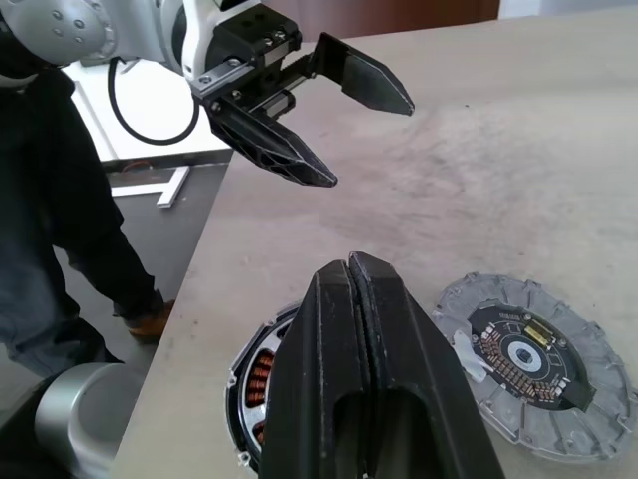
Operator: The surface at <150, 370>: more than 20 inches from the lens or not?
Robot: no
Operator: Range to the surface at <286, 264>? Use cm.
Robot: 24.5 centimeters
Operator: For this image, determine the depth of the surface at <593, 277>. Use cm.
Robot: 21.0 centimeters
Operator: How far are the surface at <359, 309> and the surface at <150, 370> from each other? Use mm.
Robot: 178 millimeters
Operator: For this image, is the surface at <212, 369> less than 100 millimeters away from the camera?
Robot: no
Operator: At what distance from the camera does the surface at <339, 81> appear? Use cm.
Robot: 23.9 centimeters
